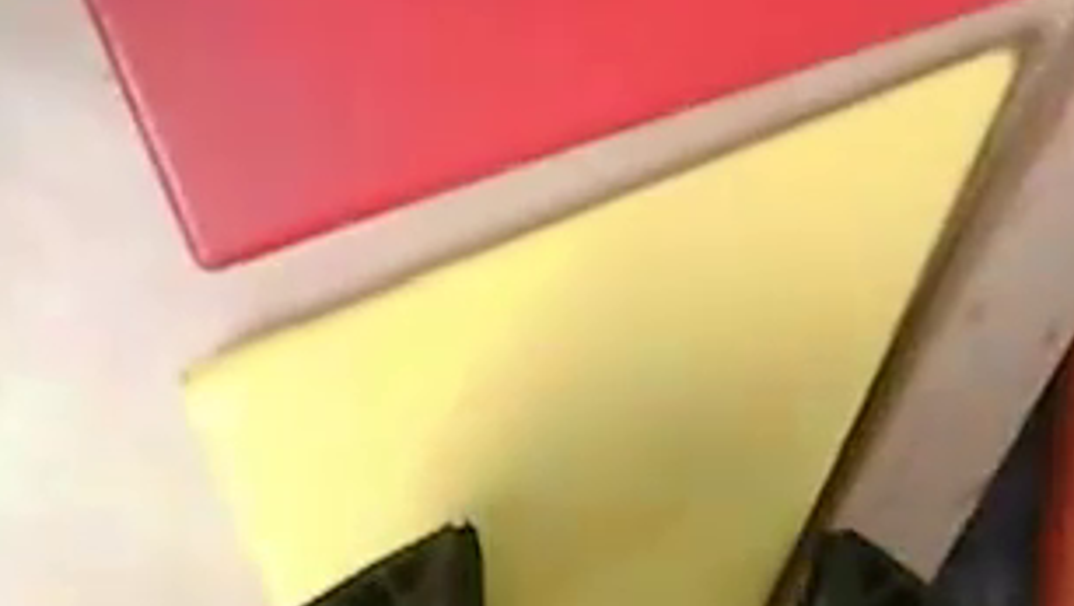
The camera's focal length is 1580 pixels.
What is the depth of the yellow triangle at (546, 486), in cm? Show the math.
Real span ≈ 4.6 cm
Edge pixels: (242, 344), (771, 591)
Span in the image = √((771 − 242)² + (591 − 344)²) = 584 px
Depth = focal length × real span / span in the image = 1580 × 4.6 / 584 = 12.4 cm
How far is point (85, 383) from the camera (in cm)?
12.9
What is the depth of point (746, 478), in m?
0.125
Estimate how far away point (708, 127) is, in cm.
12.1
